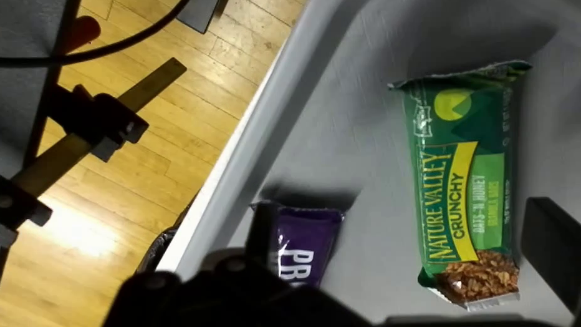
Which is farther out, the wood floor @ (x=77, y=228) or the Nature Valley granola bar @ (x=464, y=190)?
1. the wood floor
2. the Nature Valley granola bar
1
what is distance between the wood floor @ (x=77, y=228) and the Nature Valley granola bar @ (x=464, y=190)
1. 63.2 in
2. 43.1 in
1
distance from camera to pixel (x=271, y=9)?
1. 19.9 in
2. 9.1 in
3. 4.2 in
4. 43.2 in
4
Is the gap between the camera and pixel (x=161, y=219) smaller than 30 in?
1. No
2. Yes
1
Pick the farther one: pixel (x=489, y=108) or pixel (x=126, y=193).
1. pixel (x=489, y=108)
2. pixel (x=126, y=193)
2
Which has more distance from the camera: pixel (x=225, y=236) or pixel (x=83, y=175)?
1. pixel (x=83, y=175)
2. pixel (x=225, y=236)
1
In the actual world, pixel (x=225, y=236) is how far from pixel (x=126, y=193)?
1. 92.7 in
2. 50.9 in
2
